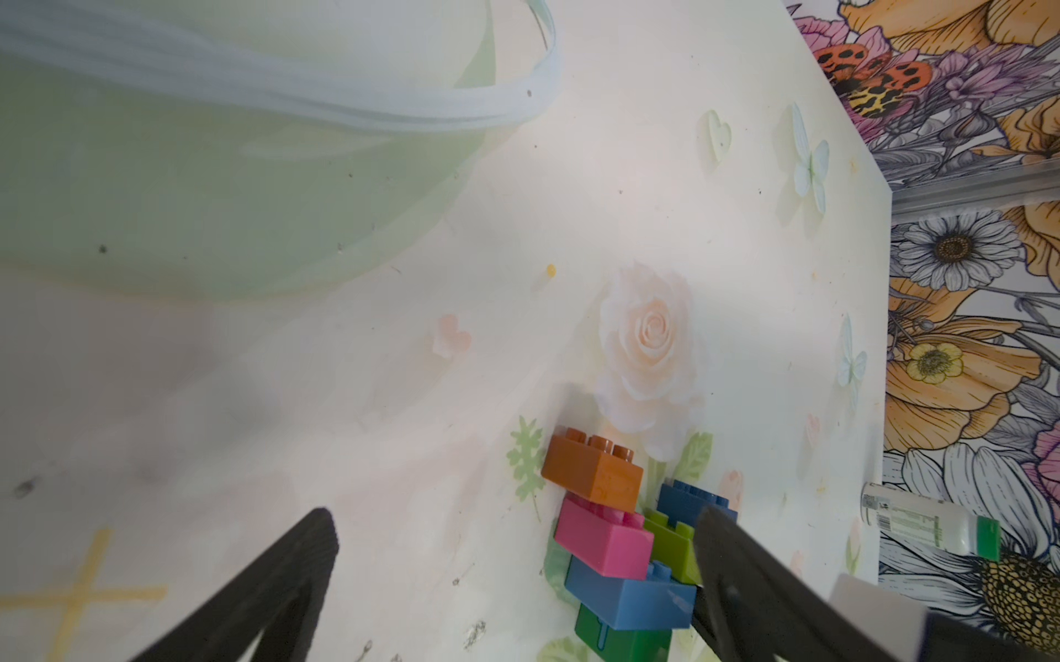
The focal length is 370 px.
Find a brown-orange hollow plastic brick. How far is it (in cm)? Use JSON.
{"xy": [591, 467], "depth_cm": 15.8}
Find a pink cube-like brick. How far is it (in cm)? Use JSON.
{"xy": [602, 534], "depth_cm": 16.4}
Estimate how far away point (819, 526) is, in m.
0.380
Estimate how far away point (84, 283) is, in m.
0.094
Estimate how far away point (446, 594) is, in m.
0.148
